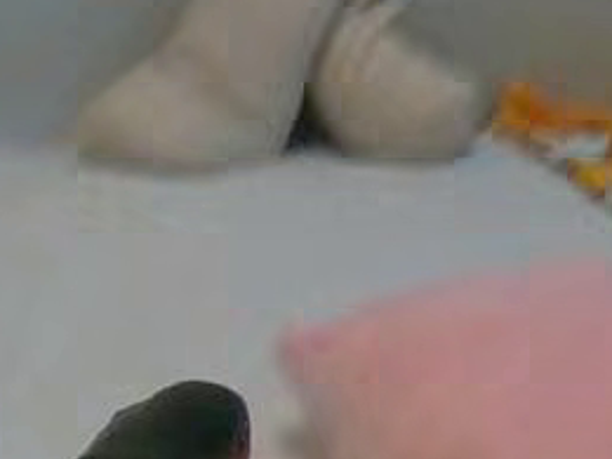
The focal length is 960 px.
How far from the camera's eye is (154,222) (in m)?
0.924

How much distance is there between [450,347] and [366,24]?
82.8cm

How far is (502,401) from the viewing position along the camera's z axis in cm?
33.0

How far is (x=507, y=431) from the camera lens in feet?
1.018

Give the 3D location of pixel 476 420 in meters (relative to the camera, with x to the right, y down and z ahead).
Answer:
(0.059, 0.066, 0.325)

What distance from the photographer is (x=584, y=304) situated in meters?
0.392

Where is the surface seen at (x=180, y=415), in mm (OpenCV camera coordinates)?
(-12, 18, 93)

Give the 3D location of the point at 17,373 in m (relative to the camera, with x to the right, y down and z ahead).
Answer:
(-0.184, 0.094, 0.629)

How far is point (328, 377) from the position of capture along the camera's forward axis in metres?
0.431

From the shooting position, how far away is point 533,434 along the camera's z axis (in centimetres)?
30.6

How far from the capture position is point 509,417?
1.045 ft

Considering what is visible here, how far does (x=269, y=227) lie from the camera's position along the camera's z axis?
908 millimetres

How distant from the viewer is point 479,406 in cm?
33.2
